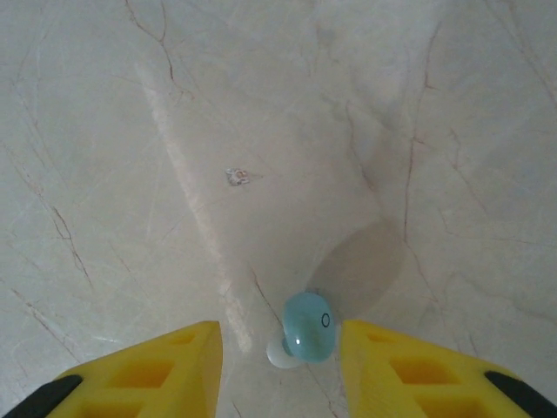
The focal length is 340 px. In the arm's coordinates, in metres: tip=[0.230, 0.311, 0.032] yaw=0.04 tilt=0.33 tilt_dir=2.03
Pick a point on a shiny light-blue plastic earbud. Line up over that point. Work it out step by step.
Shiny light-blue plastic earbud: pixel (309, 326)
Going straight down, the gripper lands at: (285, 317)
Error right in the picture ~ 0.007 m
Error up in the picture ~ -0.001 m
Picture right, in the arm's axes = (cos(yaw), sin(yaw)) = (cos(0.04), sin(0.04)) = (0.999, 0.040)
Picture up, in the arm's axes = (-sin(yaw), cos(yaw)) = (-0.040, 0.999)
Move = error right * picture right + error up * picture up = 0.007 * (0.999, 0.040) + (-0.001) * (-0.040, 0.999) = (0.007, -0.001) m
Goal = tip + move = (0.230, 0.311) + (0.007, -0.001) = (0.237, 0.310) m
Length of the move = sqrt(0.007**2 + (-0.001)**2) = 0.007 m
Lined up before moving (within 0.02 m)? 0.007 < 0.02, so yes
